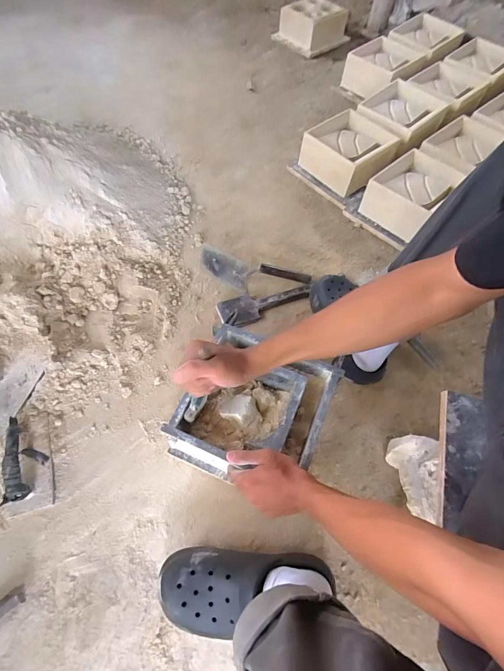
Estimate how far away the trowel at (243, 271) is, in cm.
82.6
